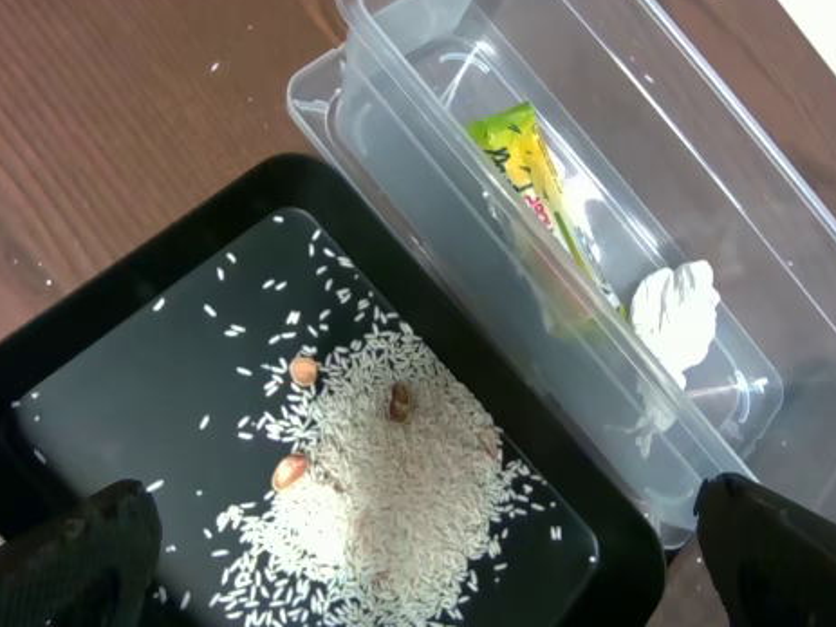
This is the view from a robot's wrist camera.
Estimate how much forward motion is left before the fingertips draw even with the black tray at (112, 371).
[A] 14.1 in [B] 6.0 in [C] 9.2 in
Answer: B
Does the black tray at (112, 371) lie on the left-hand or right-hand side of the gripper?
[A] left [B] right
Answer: A
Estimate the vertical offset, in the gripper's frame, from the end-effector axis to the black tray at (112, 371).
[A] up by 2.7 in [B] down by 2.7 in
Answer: B
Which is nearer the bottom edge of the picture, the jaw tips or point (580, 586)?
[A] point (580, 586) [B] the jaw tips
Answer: A
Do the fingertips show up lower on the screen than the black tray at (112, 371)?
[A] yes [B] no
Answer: A
